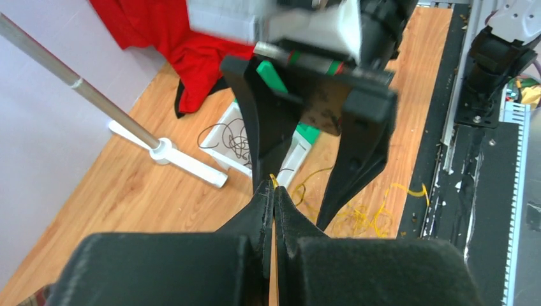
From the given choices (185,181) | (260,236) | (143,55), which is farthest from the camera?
(143,55)

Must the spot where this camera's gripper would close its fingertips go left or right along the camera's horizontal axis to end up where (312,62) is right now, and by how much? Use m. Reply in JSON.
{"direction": "right", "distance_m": 0.020}

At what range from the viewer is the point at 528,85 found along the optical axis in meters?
0.531

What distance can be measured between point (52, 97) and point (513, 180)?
34.94 inches

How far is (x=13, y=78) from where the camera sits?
502 mm

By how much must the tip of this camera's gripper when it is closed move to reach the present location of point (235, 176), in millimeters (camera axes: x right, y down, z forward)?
(-84, 26, 432)

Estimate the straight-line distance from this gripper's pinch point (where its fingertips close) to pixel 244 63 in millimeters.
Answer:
73

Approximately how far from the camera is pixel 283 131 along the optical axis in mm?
207

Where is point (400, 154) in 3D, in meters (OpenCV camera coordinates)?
(0.241, -0.002, 0.527)

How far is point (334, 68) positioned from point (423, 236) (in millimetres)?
428

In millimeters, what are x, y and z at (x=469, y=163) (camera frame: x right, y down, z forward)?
(351, 14, 492)

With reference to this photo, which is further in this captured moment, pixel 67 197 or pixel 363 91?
pixel 67 197

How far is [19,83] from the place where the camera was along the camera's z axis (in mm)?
512

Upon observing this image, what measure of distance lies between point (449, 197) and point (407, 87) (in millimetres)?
249

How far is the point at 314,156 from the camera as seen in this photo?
56.3 cm

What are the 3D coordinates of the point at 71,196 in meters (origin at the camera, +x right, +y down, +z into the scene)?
(-0.486, 0.096, 0.650)

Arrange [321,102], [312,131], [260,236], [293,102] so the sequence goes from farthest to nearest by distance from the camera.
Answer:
[312,131] → [293,102] → [321,102] → [260,236]

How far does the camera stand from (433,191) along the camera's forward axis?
0.486 meters

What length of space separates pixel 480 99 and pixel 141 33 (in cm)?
74.9

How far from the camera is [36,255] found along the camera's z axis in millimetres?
594

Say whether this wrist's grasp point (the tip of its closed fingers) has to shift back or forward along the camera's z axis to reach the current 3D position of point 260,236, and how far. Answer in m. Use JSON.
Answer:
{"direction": "back", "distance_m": 0.070}

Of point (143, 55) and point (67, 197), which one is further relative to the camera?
point (143, 55)

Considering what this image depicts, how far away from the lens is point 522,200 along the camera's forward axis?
1.463 ft

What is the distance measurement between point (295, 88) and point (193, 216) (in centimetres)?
46.1

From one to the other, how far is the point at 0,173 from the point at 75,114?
17.3 cm

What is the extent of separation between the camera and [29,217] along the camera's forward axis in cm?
58.6

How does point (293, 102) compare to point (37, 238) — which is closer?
point (293, 102)
